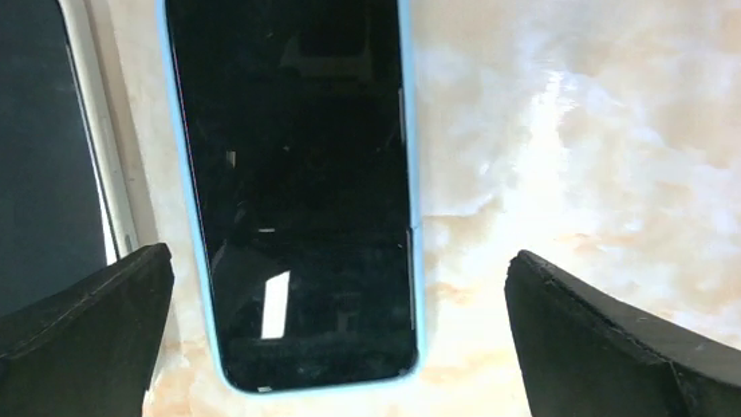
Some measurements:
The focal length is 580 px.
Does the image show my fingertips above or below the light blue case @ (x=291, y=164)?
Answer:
below
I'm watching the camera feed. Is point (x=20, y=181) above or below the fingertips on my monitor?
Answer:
above
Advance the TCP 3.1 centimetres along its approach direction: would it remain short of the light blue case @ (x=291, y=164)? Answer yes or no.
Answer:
yes
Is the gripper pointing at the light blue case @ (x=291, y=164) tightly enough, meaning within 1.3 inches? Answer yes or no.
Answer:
yes
